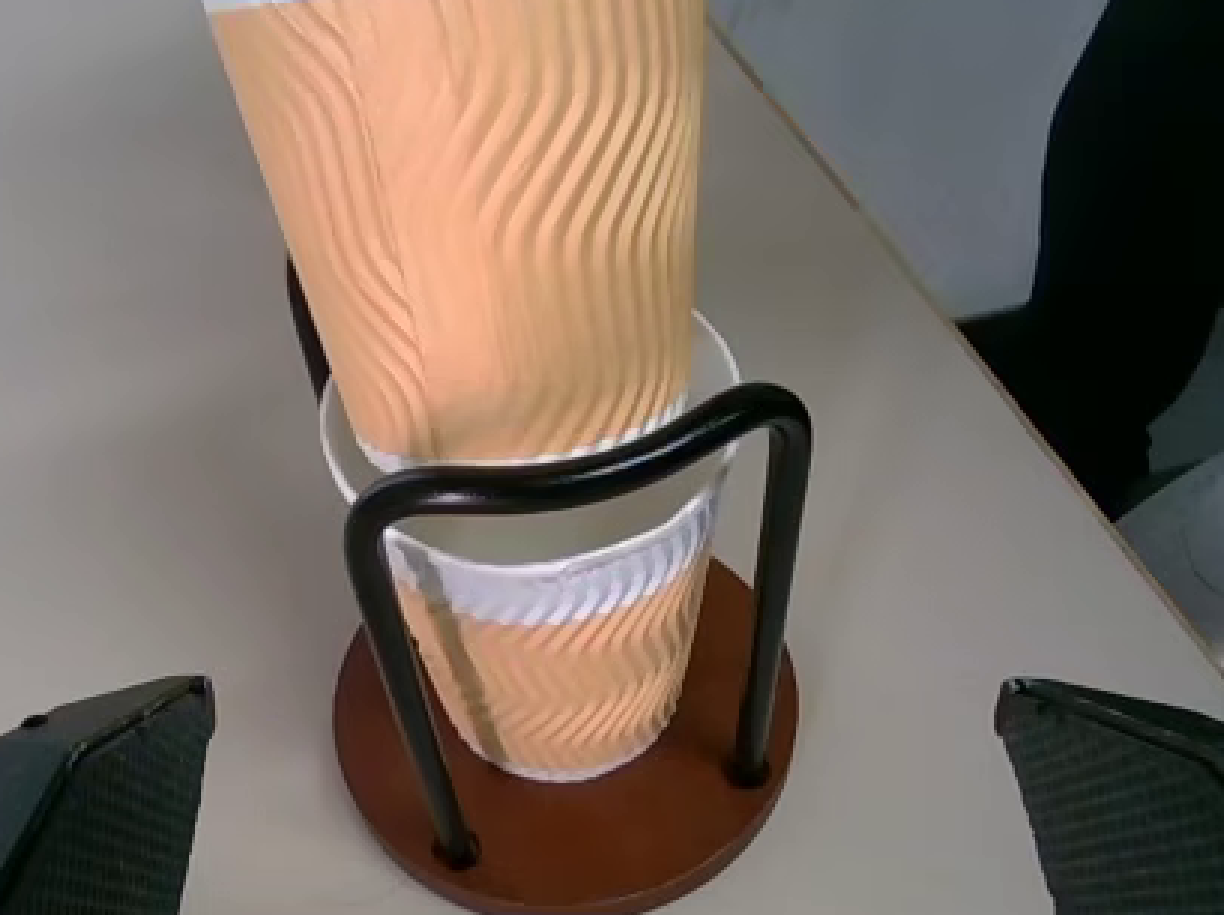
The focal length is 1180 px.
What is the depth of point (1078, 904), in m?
0.092
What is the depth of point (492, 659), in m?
0.209
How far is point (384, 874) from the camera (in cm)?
25.9
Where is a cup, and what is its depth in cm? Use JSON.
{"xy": [465, 79], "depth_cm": 13.1}
